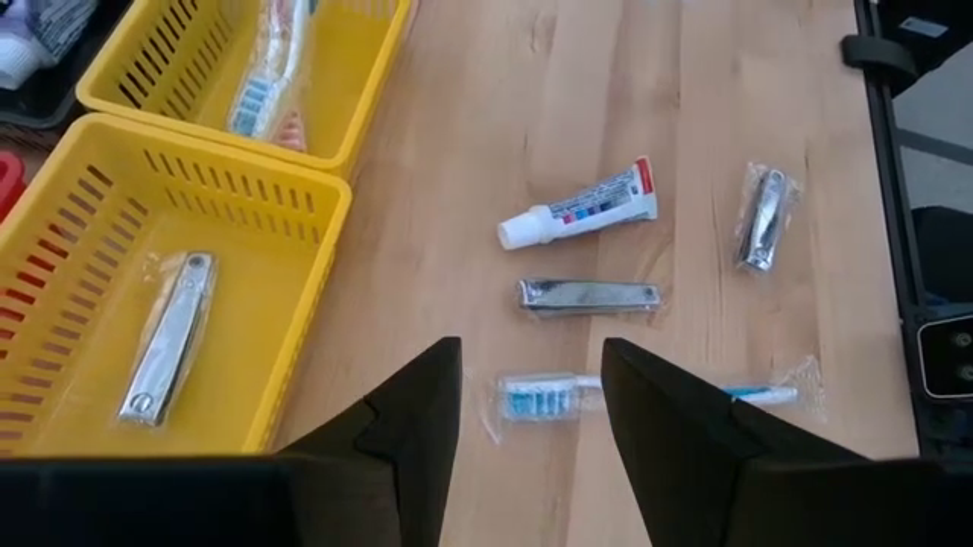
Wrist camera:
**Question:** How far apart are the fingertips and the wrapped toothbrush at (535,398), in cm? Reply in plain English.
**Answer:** The gap between the jaw tips and the wrapped toothbrush at (535,398) is about 12.9cm.

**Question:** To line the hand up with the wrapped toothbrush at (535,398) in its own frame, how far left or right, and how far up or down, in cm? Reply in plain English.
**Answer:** Aligning the claw with the wrapped toothbrush at (535,398) in the tool frame takes 1.1cm right and 7.8cm down.

